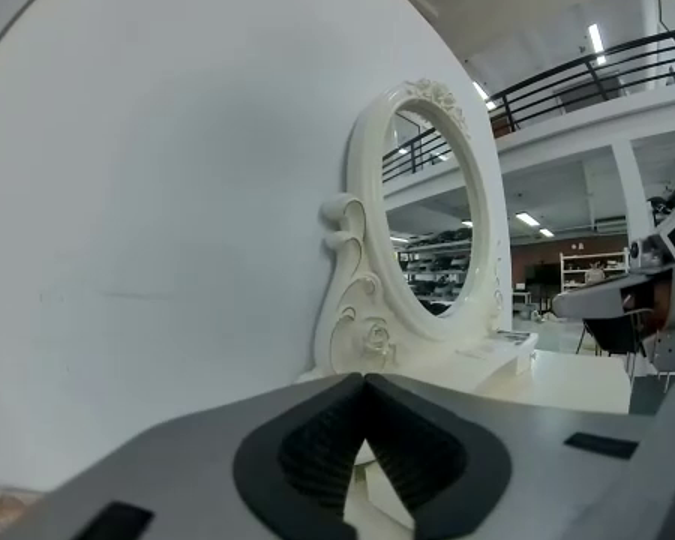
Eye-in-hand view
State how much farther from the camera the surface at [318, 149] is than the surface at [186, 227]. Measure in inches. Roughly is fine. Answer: 4 in
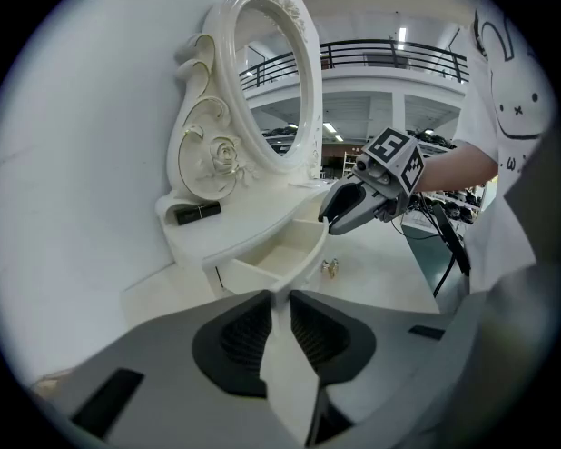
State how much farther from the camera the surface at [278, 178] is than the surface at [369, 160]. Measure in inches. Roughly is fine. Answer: 9 in
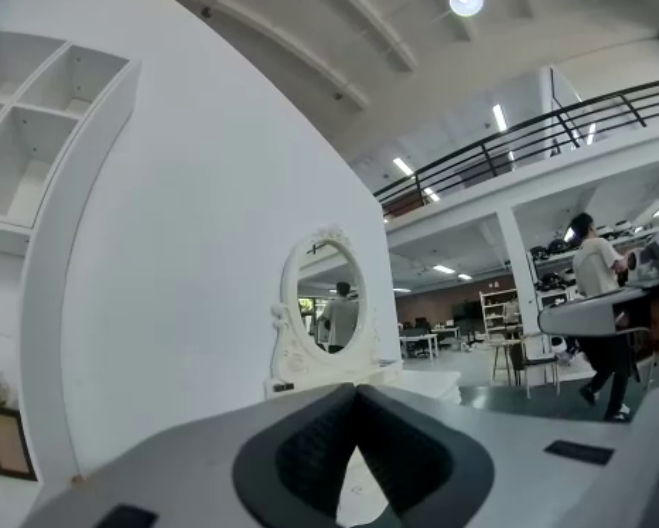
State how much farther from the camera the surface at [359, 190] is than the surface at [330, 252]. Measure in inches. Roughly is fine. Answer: 15 in
